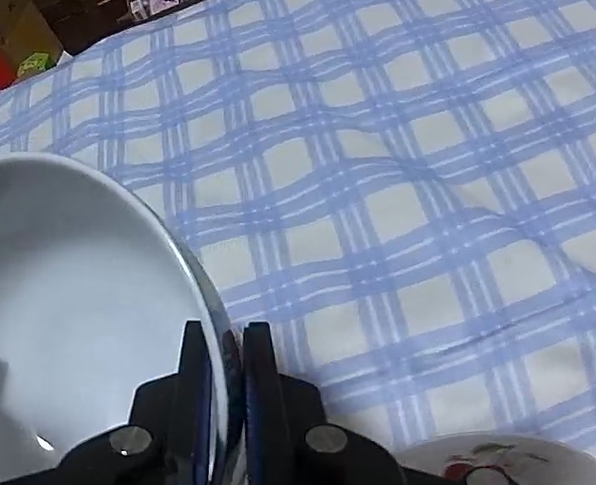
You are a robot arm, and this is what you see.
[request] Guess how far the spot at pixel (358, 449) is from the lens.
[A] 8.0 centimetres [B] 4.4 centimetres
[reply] A
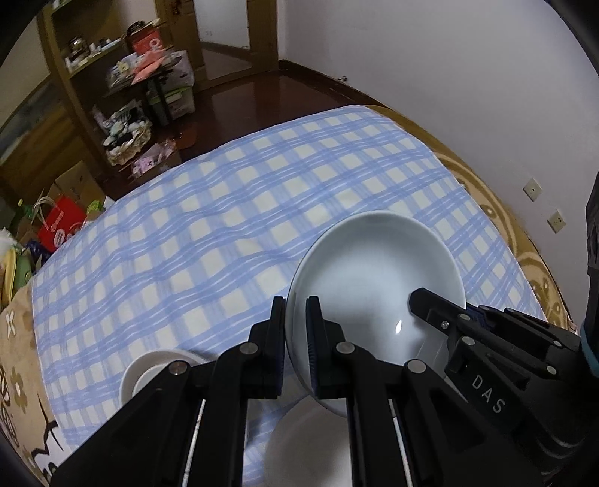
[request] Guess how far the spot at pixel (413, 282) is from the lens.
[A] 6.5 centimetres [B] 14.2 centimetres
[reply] B
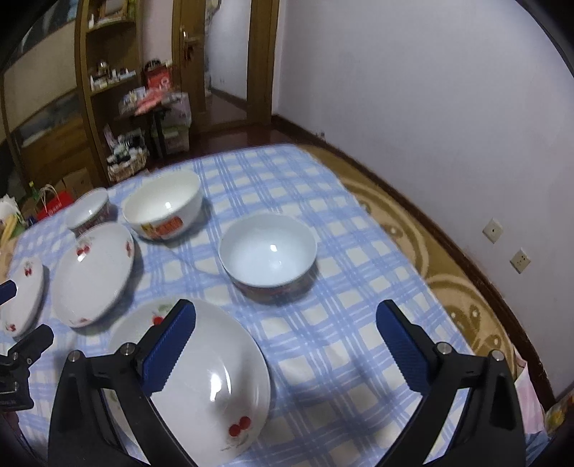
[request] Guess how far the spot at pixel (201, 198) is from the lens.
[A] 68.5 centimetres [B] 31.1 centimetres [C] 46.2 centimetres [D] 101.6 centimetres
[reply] B
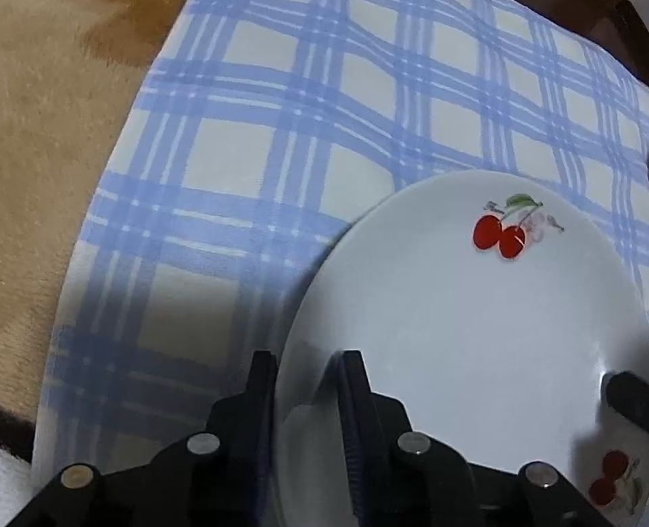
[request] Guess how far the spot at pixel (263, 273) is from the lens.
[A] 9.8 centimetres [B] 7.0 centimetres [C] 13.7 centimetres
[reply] C
